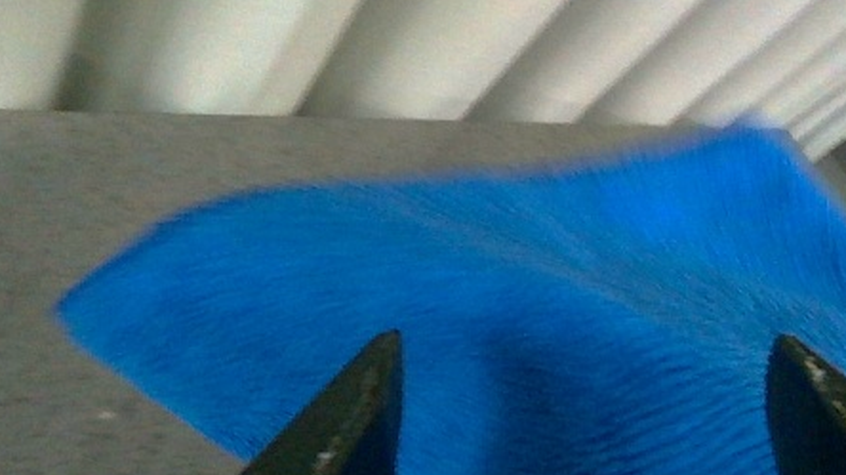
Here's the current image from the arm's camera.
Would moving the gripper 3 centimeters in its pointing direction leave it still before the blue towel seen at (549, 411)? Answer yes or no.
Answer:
no
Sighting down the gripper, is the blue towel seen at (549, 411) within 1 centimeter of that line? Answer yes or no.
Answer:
no
